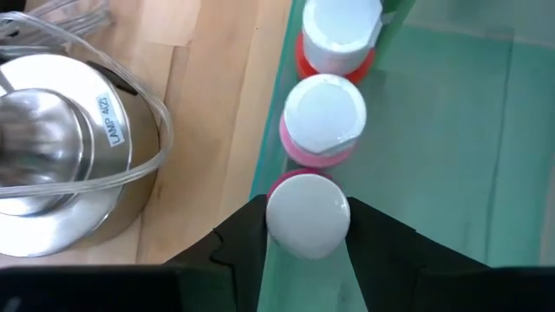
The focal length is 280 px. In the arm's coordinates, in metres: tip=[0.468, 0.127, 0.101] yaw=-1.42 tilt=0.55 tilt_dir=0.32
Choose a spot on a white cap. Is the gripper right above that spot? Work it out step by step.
White cap: at (309, 215)
Spot straight below the gripper: (305, 207)
Gap right in the image ≈ 0.002 m
Gap up in the image ≈ -0.003 m
Image right, in the arm's axes = (cos(yaw), sin(yaw)) = (cos(-1.42), sin(-1.42)) = (0.150, -0.989)
Image up, in the arm's axes = (-sin(yaw), cos(yaw)) = (0.989, 0.150)
Move = gap right · image right + gap up · image up = 0.002 · (0.150, -0.989) + (-0.003) · (0.989, 0.150) = (-0.003, -0.002) m
Target = tip + move = (0.468, 0.127) + (-0.003, -0.002) = (0.465, 0.125) m
Length of the move = √((-0.003)² + (-0.002)²) = 0.004 m
Lined up (within 0.02 m)? 0.004 < 0.02, so yes
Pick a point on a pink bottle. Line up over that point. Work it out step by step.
Pink bottle: at (323, 117)
Spot straight below the gripper: (305, 207)
Gap right in the image ≈ 0.007 m
Gap up in the image ≈ 0.027 m
Image right, in the arm's axes = (cos(yaw), sin(yaw)) = (cos(-1.42), sin(-1.42)) = (0.150, -0.989)
Image up, in the arm's axes = (-sin(yaw), cos(yaw)) = (0.989, 0.150)
Move = gap right · image right + gap up · image up = 0.007 · (0.150, -0.989) + 0.027 · (0.989, 0.150) = (0.028, -0.003) m
Target = tip + move = (0.468, 0.127) + (0.028, -0.003) = (0.496, 0.124) m
Length of the move = √(0.028² + (-0.003)²) = 0.028 m
Lined up already (within 0.02 m)? 0.028 ≥ 0.02, so no
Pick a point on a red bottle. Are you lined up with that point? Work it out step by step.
Red bottle: at (341, 35)
Spot straight below the gripper: (305, 207)
Gap right in the image ≈ 0.013 m
Gap up in the image ≈ 0.053 m
Image right, in the arm's axes = (cos(yaw), sin(yaw)) = (cos(-1.42), sin(-1.42)) = (0.150, -0.989)
Image up, in the arm's axes = (-sin(yaw), cos(yaw)) = (0.989, 0.150)
Move = gap right · image right + gap up · image up = 0.013 · (0.150, -0.989) + 0.053 · (0.989, 0.150) = (0.054, -0.005) m
Target = tip + move = (0.468, 0.127) + (0.054, -0.005) = (0.522, 0.122) m
Length of the move = √(0.054² + (-0.005)²) = 0.054 m
Lined up (within 0.02 m)? 0.054 ≥ 0.02, so no
